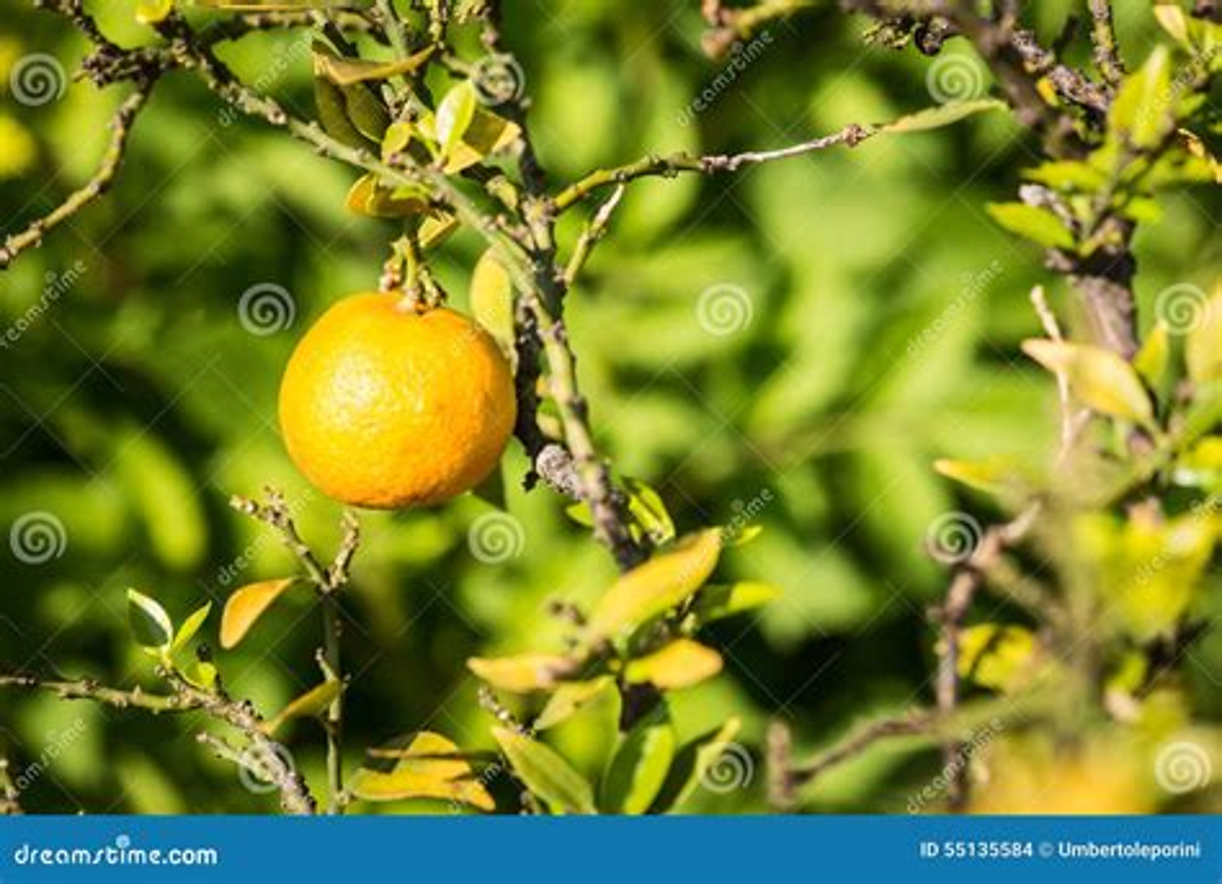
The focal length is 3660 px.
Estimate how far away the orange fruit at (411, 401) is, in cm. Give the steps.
Opposite edges: (277, 399), (516, 399)
Real size ≈ 5.8 cm
Size in pixels = 516 - 277 = 239 px
Depth = focal length · real size / size in pixels = 3660 · 5.8 / 239 = 88.8 cm
